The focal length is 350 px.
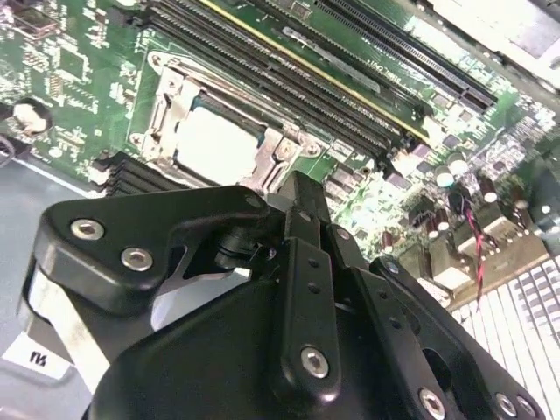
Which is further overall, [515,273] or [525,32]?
[515,273]

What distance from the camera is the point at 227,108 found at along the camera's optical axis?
0.607 feet

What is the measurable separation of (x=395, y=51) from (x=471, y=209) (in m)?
0.091

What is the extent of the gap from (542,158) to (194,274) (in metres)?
0.177

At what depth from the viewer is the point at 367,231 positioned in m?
0.226

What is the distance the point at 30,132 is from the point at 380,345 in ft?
0.828

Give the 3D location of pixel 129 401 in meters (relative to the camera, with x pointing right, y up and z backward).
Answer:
(-0.022, -0.028, -0.050)

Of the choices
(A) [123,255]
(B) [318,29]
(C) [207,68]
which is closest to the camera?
(A) [123,255]

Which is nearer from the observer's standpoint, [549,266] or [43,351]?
[549,266]

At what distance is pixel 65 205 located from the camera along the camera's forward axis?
73mm

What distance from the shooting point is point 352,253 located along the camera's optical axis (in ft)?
0.377

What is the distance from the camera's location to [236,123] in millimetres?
188

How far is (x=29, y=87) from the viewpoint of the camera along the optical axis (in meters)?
0.210

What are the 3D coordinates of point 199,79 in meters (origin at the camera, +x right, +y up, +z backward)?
(-0.041, 0.067, -0.179)

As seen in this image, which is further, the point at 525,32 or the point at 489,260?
the point at 489,260

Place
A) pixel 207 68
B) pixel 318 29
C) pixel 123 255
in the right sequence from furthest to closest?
1. pixel 207 68
2. pixel 318 29
3. pixel 123 255

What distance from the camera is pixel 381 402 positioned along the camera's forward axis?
69mm

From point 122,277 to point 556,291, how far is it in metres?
0.180

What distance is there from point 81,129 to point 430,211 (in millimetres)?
221

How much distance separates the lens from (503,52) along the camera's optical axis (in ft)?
0.277

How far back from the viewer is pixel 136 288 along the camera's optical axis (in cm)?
6.6

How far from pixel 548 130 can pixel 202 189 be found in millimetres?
164

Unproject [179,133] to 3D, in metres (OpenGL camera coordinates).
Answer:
(-0.057, 0.043, -0.199)
